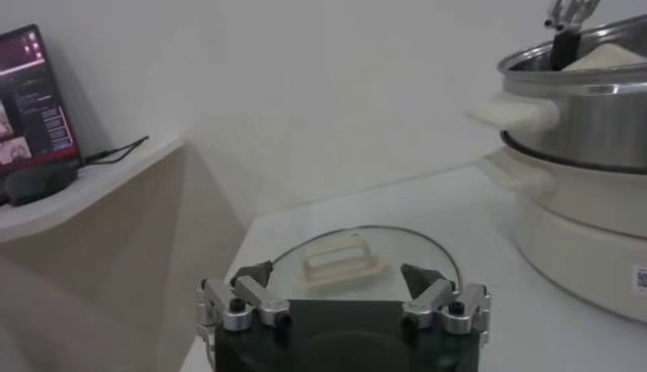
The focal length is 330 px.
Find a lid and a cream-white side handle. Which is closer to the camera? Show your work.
Lid: at (342, 266), depth ≈ 39.8 cm
Cream-white side handle: at (516, 112), depth ≈ 27.1 cm
Compare the depths: 27.1 < 39.8
Closer: cream-white side handle
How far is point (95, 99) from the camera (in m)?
0.636
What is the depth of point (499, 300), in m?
0.343
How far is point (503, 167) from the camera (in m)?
0.325
